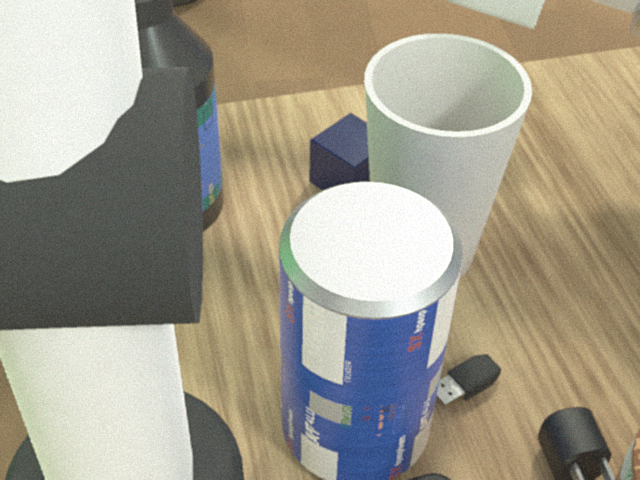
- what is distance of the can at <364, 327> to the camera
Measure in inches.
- 12.9 in.
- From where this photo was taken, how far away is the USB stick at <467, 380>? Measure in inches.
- 17.3 in.
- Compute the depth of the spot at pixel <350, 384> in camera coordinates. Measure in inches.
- 13.9 in.
